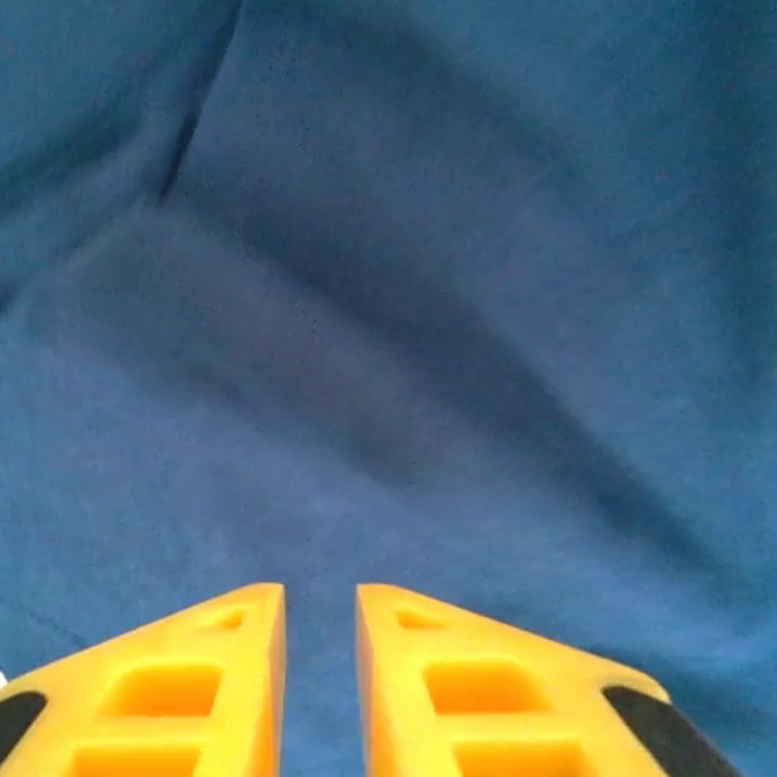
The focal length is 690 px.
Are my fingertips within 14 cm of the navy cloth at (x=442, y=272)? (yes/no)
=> Yes
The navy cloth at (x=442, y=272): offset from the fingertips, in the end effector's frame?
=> Right by 2.3 cm / up by 3.1 cm / forward by 5.5 cm
